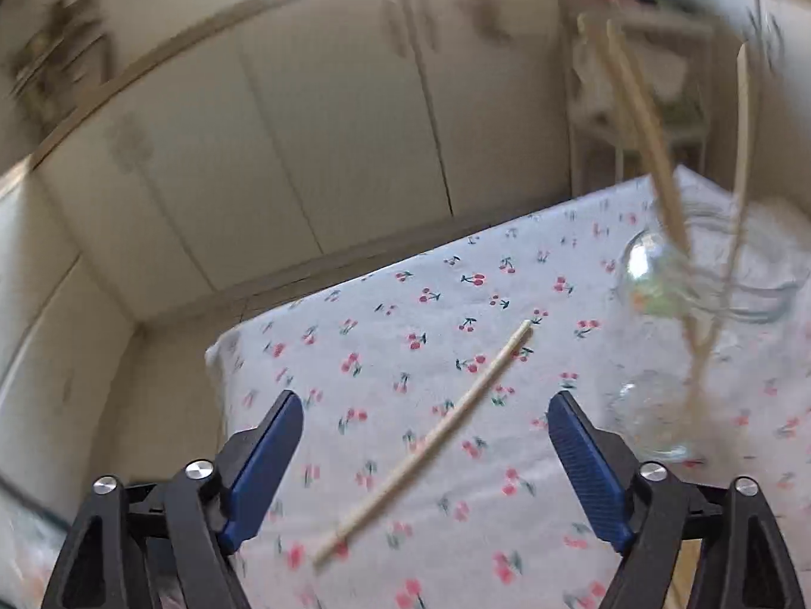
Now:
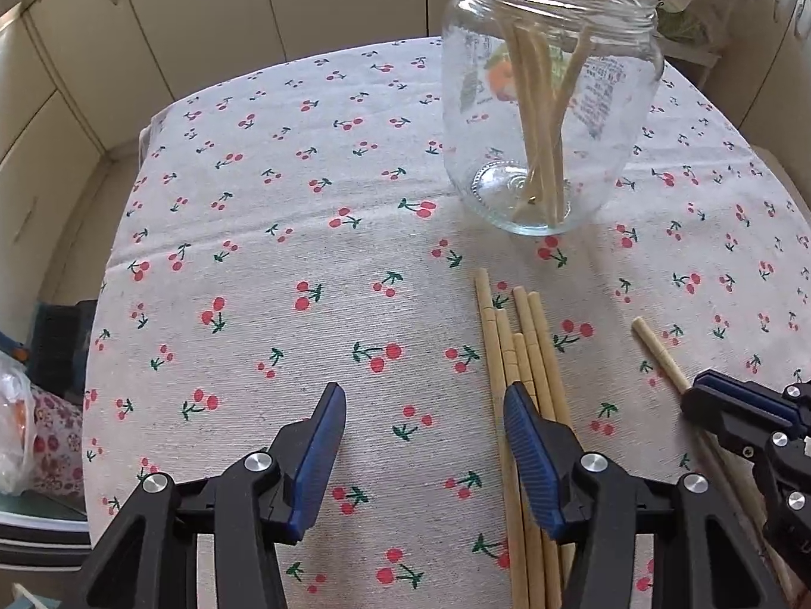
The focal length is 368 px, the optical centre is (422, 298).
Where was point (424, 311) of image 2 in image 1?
hidden
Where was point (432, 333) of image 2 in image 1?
hidden
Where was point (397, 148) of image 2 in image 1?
[535, 388]
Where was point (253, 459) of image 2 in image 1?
on the gripper
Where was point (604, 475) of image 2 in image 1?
on the gripper
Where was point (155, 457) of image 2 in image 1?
out of view
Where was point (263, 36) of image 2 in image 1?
[286, 209]
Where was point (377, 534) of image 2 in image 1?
out of view
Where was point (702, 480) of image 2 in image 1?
on the gripper
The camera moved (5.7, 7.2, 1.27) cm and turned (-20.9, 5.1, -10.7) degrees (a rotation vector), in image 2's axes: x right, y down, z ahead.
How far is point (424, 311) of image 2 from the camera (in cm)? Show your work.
Match in image 1: hidden, so can't triangulate
Estimated depth ≈ 15.0 cm
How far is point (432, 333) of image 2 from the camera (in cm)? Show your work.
Match in image 1: hidden, so can't triangulate
Estimated depth ≈ 14.6 cm
